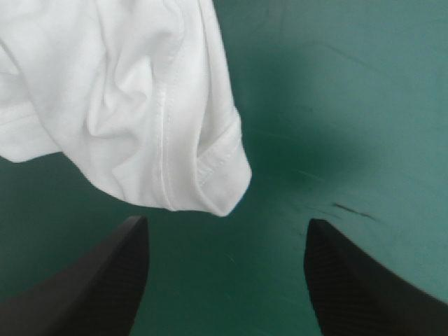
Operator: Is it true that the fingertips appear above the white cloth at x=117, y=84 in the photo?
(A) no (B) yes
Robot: A
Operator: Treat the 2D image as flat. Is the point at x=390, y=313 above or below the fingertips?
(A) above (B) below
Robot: B
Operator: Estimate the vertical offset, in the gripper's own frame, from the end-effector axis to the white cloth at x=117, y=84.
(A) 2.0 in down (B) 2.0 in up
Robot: B
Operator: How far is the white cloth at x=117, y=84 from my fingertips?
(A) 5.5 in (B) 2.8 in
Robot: B
